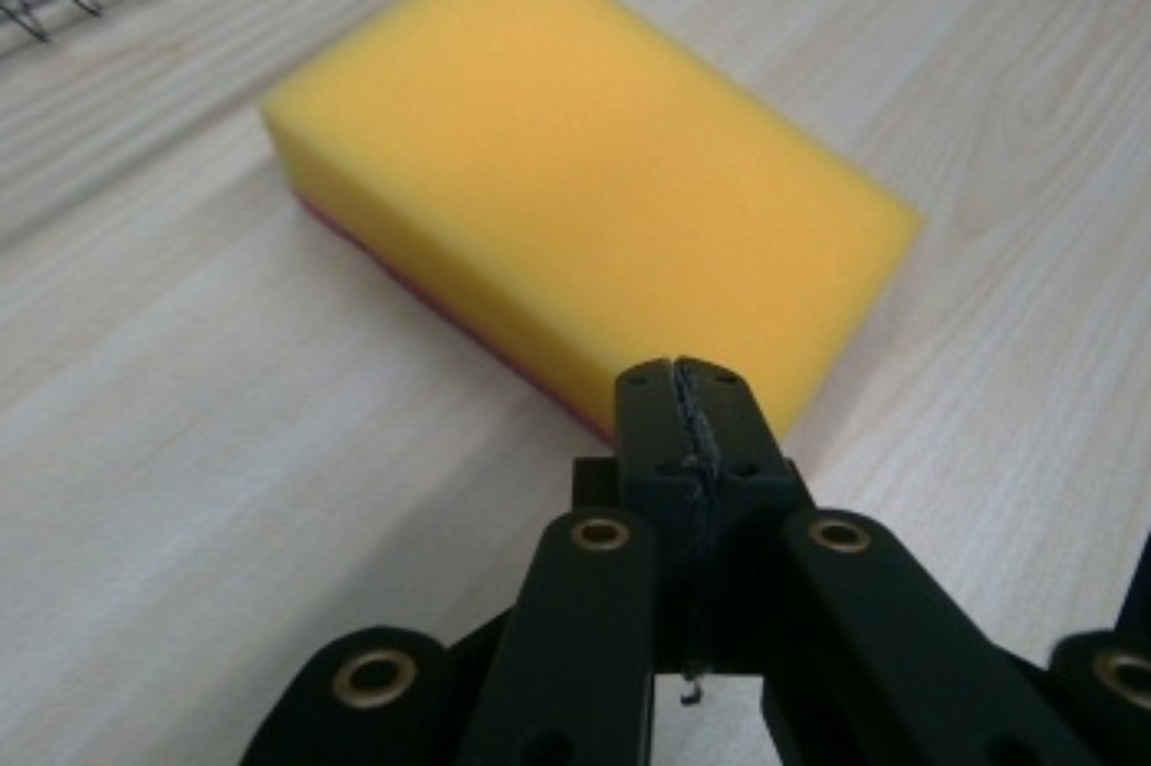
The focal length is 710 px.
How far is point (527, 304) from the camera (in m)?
0.124
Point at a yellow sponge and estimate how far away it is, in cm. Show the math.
Pixel: (619, 218)
Edges: (353, 36), (826, 369)
Span in pixels = √((826 − 353)² + (369 − 36)²) = 578 px
True span ≈ 11.1 cm
Distance = focal length × true span ÷ span in pixels = 710 × 11.1 ÷ 578 = 13.6 cm
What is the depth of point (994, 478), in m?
0.157
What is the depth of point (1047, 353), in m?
0.173
